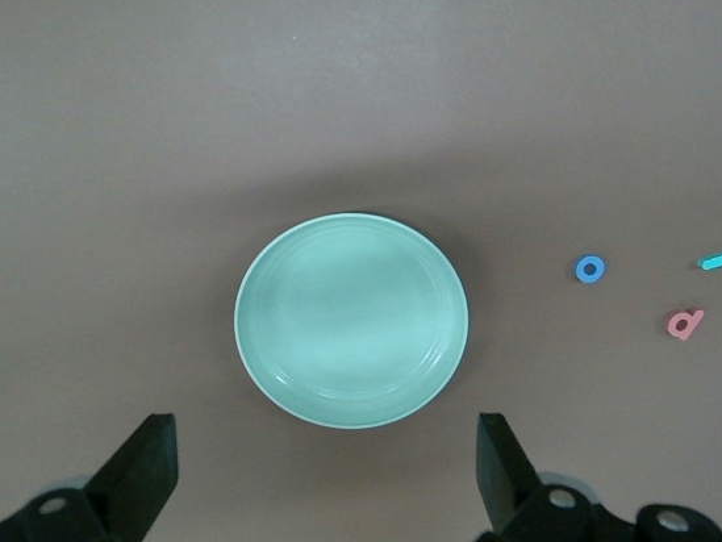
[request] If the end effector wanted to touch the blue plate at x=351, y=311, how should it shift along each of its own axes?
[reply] 0.002m right, 0.032m down, 0.284m forward
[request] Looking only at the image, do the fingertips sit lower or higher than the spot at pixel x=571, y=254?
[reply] lower
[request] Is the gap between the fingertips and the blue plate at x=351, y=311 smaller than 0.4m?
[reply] yes
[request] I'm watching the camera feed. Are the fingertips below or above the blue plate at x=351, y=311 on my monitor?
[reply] below
